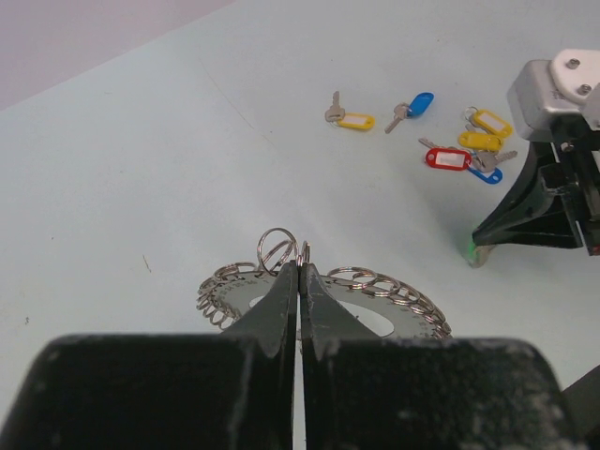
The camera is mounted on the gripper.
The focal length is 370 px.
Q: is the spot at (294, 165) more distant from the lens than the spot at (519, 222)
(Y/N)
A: Y
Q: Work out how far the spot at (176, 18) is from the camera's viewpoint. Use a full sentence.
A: The estimated depth of the spot at (176, 18) from the camera is 23.2 inches.
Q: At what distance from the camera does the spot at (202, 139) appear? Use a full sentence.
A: The estimated depth of the spot at (202, 139) from the camera is 18.8 inches.
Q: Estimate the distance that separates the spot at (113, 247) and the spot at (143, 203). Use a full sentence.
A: Between the spot at (113, 247) and the spot at (143, 203), the distance is 2.4 inches.
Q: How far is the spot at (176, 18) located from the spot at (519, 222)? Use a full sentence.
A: distance from the spot at (176, 18) to the spot at (519, 222) is roughly 23.2 inches
